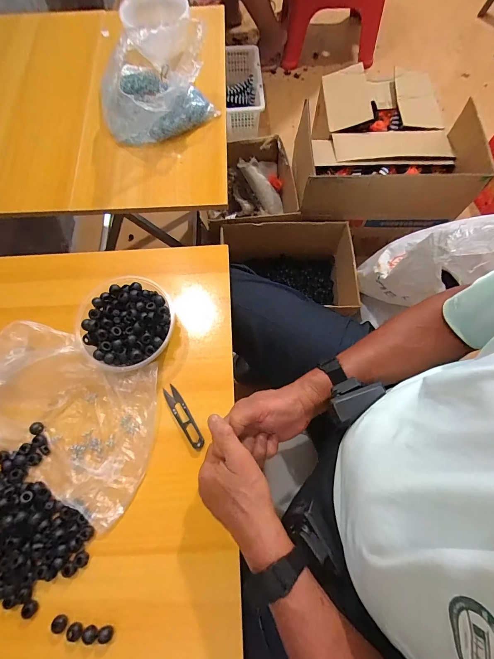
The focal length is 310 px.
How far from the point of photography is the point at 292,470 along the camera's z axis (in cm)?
55.7

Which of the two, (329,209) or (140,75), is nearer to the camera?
(140,75)

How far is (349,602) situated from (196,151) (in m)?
0.744

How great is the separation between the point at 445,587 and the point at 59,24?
3.788 ft

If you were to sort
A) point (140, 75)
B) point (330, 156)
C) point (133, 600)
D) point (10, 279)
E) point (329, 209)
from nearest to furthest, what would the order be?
1. point (133, 600)
2. point (10, 279)
3. point (140, 75)
4. point (329, 209)
5. point (330, 156)

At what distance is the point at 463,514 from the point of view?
0.210 m

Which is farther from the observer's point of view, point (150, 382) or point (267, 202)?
point (267, 202)

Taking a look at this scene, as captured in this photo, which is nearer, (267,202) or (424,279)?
(424,279)

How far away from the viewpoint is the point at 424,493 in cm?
24.0

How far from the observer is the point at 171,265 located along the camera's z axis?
54.8cm

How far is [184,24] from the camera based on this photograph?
563 millimetres

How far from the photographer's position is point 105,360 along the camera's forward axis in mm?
444

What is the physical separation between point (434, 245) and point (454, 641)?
1.527ft

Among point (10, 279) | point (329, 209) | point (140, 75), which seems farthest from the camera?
point (329, 209)

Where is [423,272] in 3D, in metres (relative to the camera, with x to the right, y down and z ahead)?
(0.325, -0.105, 0.573)

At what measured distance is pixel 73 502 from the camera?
419mm

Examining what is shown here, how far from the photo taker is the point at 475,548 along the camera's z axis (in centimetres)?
19.6

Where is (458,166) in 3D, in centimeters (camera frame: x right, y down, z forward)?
(63.8, -49.1, 93.5)

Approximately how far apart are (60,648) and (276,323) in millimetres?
515

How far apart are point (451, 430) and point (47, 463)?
503mm

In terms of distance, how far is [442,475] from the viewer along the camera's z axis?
0.763ft

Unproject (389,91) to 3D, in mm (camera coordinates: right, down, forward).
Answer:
(475, -791, 1035)

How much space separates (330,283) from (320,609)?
907 millimetres
